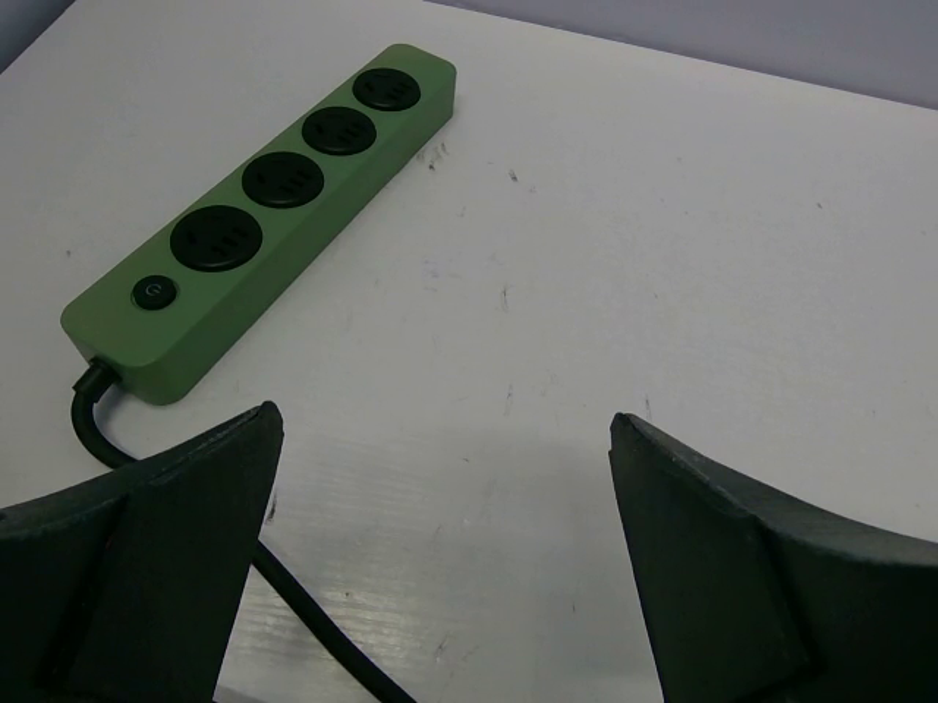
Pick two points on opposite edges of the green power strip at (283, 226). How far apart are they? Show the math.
Real size: about 5.3 cm
Edges: (231, 174), (314, 257)
Size in pixels = sqrt((314 - 231)^2 + (257 - 174)^2) = 117 px
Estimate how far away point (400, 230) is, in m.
0.30
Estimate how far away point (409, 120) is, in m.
0.31
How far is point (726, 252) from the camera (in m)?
0.33
